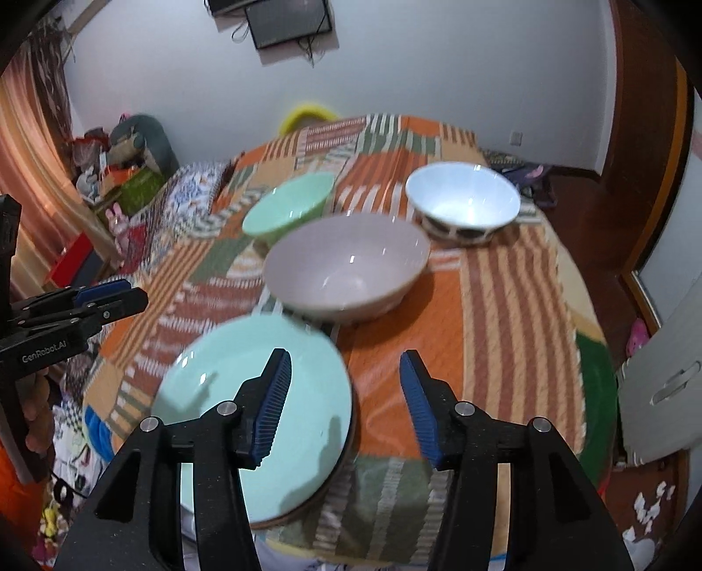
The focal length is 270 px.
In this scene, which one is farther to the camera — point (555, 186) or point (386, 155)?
point (555, 186)

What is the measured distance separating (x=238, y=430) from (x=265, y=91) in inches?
63.04

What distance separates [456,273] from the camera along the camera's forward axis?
0.257 meters

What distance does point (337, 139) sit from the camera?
2.179 ft

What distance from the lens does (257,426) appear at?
70 millimetres

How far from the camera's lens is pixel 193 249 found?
457 mm

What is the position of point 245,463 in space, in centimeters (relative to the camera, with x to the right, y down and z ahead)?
(-2.7, 4.8, 6.1)

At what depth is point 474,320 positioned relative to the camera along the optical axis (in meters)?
0.219

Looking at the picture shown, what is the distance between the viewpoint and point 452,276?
256 millimetres

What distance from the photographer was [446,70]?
39.43 inches

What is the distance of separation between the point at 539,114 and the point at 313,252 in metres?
1.819

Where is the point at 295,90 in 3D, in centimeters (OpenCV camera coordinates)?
(-25.5, -107.7, 114.2)

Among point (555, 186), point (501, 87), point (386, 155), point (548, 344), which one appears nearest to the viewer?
point (548, 344)

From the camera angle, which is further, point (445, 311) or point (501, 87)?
point (501, 87)

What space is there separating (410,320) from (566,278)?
0.688ft

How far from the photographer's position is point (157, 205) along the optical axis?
78.2cm

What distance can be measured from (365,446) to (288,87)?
1567 millimetres

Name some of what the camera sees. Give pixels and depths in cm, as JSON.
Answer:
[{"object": "striped bedspread", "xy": [505, 316], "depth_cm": 21.4}, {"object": "pale green plate", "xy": [311, 410], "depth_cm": 18.8}]
